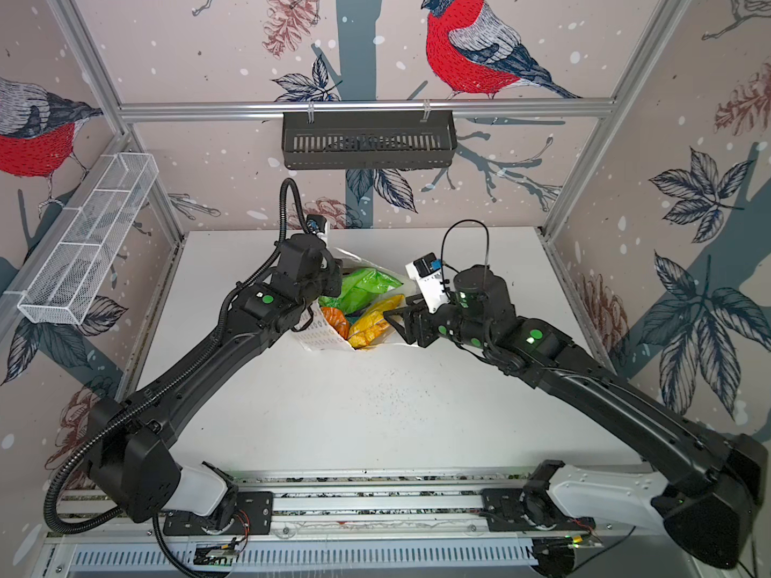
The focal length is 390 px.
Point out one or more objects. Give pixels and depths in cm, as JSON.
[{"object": "aluminium frame crossbar", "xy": [423, 110], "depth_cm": 91.5}, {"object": "black corrugated cable conduit", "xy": [162, 394], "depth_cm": 43.4}, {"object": "black hanging basket", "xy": [309, 143], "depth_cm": 95.0}]
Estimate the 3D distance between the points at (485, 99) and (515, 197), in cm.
34.4
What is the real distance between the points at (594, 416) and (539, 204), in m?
0.869
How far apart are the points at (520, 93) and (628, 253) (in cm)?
45.5
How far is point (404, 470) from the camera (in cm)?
81.3
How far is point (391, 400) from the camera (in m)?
0.890
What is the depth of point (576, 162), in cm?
107.1
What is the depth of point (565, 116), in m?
0.986
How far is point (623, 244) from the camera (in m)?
0.924
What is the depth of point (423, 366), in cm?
94.9
